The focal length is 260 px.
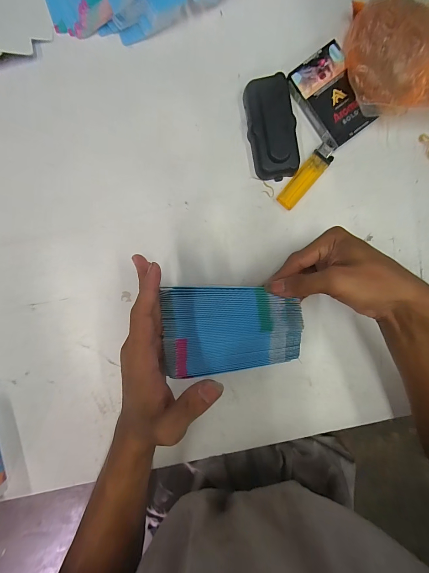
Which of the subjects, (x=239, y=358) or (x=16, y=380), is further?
(x=16, y=380)

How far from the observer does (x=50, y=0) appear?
0.958ft

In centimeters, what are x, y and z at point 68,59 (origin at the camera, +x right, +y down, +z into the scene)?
(-16.6, -25.7, 29.8)

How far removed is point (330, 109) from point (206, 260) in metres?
0.218

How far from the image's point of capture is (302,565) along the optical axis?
22.6 cm

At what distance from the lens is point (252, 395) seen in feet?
1.121

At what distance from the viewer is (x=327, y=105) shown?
0.293 metres

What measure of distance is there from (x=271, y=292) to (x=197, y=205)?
0.142 meters

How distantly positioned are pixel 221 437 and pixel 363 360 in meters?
0.209

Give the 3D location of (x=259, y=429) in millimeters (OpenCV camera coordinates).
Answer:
(59, 187, 343)

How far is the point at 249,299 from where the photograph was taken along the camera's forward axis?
0.275 metres

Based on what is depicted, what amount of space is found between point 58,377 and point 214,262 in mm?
252

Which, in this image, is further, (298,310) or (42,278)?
(42,278)

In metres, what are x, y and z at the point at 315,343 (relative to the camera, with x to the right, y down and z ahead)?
(0.129, 0.073, 0.336)

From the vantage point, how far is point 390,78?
0.939ft

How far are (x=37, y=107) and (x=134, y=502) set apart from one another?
0.444 metres

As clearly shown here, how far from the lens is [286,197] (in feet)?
1.026

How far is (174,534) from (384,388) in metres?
0.291

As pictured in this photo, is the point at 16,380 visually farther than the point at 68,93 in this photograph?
Yes

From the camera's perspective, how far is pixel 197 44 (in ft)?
0.978

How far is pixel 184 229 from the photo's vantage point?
32.3 centimetres
